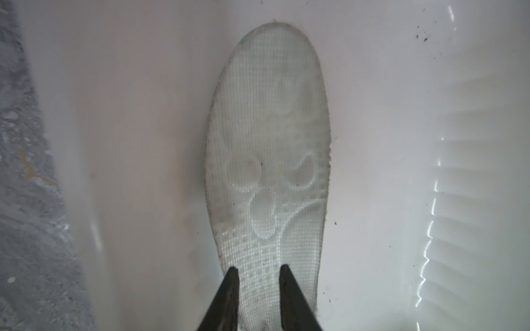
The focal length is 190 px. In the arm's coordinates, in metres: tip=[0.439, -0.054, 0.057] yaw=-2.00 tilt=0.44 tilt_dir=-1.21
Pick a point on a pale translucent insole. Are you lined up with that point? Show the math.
Pale translucent insole: pixel (267, 139)
Where the gripper would land: (246, 242)
Offset right in the image: about 0.014 m
Offset up in the image: about 0.064 m
Image right, in the arm's axes = (cos(yaw), sin(yaw)) = (cos(-2.00), sin(-2.00)) = (-0.416, -0.909)
Image up, in the arm's axes = (-sin(yaw), cos(yaw)) = (0.909, -0.416)
Move = offset right * image right + offset up * image up = 0.014 * (-0.416, -0.909) + 0.064 * (0.909, -0.416) = (0.052, -0.039) m
New position = tip + move = (0.439, -0.054) + (0.052, -0.039) = (0.491, -0.093) m
Length of the move = sqrt(0.052^2 + (-0.039)^2) = 0.065 m
Lined up (within 0.02 m)? 0.065 >= 0.02, so no
